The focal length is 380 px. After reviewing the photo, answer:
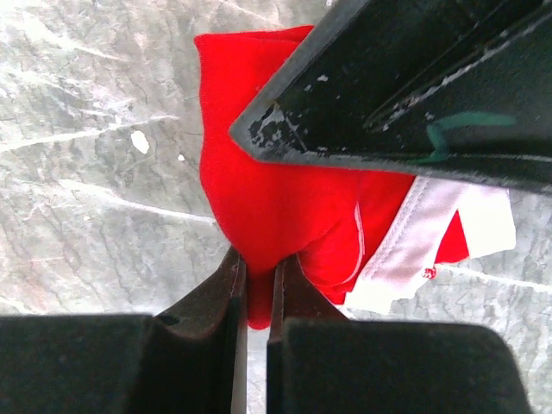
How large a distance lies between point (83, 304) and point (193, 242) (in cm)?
5.6

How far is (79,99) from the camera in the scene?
126mm

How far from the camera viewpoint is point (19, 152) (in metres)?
0.13

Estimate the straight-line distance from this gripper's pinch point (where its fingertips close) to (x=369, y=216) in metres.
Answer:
0.05

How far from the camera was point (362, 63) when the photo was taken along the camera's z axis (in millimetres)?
78

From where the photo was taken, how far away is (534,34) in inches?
2.56

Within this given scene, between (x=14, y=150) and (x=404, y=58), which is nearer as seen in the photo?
(x=404, y=58)

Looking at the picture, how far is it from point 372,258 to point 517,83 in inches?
4.02

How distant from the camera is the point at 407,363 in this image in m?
0.03

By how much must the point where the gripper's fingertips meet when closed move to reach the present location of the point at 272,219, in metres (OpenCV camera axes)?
(0.003, -0.014, -0.025)

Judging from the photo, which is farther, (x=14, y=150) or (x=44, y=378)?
(x=14, y=150)

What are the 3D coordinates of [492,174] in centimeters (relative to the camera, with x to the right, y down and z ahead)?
(4.6, -0.7, 7.9)

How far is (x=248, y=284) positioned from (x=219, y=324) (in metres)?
0.03

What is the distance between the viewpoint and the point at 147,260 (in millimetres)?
158

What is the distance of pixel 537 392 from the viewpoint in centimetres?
26.0

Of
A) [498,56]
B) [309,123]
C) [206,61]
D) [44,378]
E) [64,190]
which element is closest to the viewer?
[44,378]

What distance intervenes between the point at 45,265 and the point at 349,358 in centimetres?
15.5

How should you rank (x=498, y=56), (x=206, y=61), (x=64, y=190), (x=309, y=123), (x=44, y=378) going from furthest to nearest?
(x=64, y=190) → (x=206, y=61) → (x=309, y=123) → (x=498, y=56) → (x=44, y=378)

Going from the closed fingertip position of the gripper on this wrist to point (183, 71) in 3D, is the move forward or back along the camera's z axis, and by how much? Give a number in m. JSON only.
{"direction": "back", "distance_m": 0.022}

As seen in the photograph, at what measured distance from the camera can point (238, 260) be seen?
12.2 cm

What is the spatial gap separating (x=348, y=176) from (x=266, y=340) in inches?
3.91

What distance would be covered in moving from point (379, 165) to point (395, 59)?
0.083ft

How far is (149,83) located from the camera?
0.418 feet

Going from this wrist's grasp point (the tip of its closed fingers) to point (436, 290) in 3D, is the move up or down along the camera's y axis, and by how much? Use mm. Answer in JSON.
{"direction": "down", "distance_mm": 26}

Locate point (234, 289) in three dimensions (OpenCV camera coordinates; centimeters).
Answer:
(-1.1, 2.1, 9.6)

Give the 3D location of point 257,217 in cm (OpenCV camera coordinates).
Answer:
(-0.6, 0.4, 12.4)
